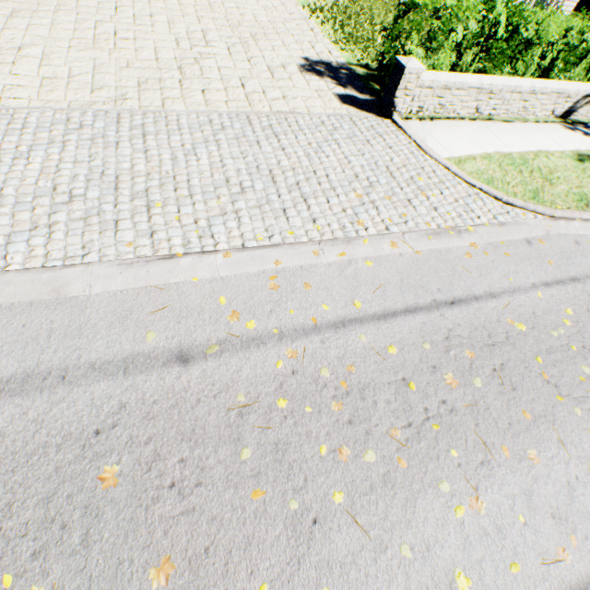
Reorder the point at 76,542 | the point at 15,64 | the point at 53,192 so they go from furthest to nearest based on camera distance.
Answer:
the point at 15,64, the point at 53,192, the point at 76,542

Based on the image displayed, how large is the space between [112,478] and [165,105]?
222 inches

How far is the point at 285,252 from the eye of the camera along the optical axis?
3803 millimetres

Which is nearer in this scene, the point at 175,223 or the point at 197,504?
the point at 197,504

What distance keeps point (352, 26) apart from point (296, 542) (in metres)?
12.7

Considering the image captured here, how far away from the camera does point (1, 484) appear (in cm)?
217

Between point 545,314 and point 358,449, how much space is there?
3.29m

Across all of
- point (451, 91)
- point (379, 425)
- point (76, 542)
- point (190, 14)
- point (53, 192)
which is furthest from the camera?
point (190, 14)

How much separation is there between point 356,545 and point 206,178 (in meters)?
4.47

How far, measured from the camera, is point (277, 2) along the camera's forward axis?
9328mm

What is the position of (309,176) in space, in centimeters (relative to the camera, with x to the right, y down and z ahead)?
(23, -188, 467)

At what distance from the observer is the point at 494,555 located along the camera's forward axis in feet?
8.00

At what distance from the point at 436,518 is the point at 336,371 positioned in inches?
57.4

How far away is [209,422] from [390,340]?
2078mm

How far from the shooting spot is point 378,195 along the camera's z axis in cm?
474

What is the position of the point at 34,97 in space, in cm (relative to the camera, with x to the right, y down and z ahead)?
(-416, -316, 471)

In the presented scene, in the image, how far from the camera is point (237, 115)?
17.7 ft

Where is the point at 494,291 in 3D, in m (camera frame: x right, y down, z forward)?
(2.74, -0.04, 4.05)

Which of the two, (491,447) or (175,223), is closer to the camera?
(491,447)

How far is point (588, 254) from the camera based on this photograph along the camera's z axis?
4.87m

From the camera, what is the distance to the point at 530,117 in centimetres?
743

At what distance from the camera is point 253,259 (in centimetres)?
366

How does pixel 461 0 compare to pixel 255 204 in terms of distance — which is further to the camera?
pixel 461 0
